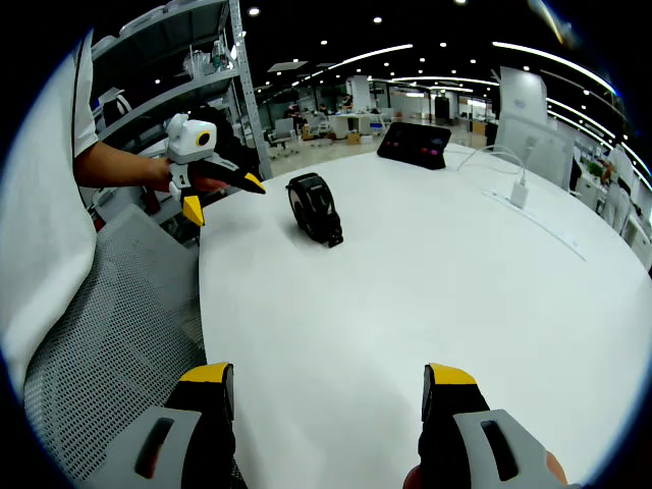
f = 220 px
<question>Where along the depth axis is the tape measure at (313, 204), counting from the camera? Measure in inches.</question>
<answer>10.8</answer>
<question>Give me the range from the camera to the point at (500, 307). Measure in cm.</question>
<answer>16.8</answer>
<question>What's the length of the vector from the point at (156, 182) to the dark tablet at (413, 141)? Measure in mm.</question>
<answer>660</answer>
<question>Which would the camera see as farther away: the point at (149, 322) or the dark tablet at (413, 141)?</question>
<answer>dark tablet at (413, 141)</answer>
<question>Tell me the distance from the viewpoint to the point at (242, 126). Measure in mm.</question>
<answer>1001</answer>
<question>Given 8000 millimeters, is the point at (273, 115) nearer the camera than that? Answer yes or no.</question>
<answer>yes</answer>
